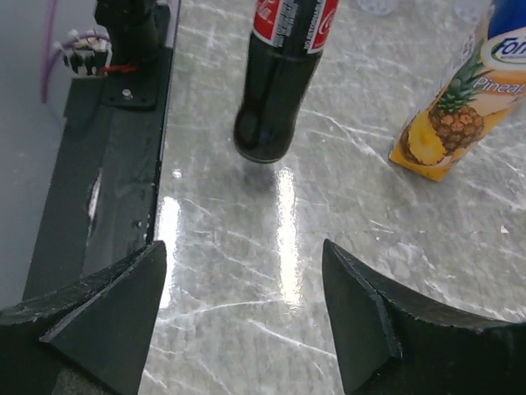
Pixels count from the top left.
[request] If this photo were printed on thin paper and viewed from the back against a light, which side would the pineapple juice carton seen at (480, 87) be on, left or right?
(1) right (2) left
[reply] (2) left
[request] Would a gripper entering from the left border of the photo reach the pineapple juice carton seen at (480, 87) sooner than one entering from the right border?
(1) no (2) yes
[reply] (1) no
